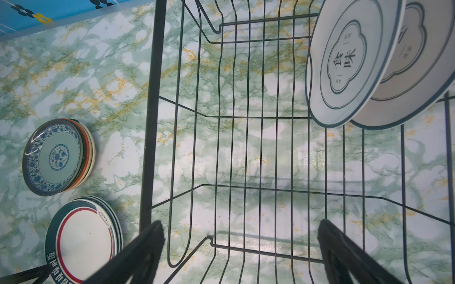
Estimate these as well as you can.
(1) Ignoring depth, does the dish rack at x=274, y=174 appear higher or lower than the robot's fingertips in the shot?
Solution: Higher.
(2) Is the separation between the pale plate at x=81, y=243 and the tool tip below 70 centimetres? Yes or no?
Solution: Yes.
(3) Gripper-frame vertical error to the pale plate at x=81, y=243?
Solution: 25.0 centimetres down.
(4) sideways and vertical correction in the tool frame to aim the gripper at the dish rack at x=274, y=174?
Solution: 6.6 centimetres right; 9.2 centimetres down.
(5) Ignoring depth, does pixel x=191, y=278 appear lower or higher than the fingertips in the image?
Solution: Lower.
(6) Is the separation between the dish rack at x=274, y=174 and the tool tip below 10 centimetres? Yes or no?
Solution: No.
